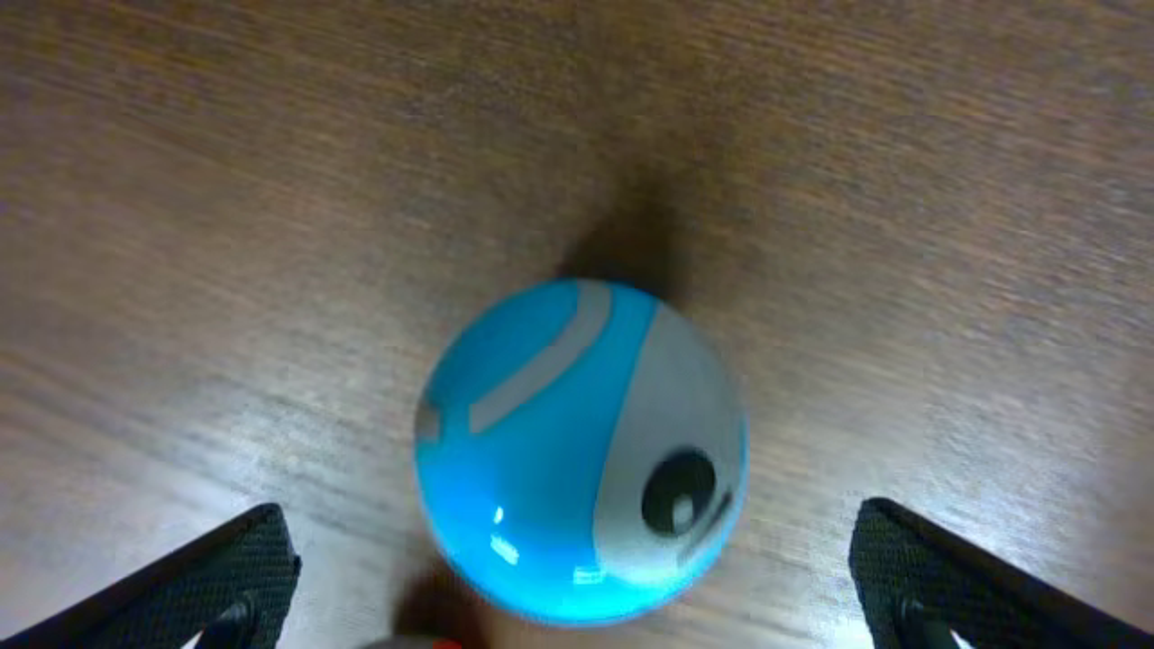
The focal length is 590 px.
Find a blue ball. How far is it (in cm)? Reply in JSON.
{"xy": [583, 442], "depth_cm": 8.3}
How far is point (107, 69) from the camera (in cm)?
14.3
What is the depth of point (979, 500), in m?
0.136
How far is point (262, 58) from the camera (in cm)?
13.6
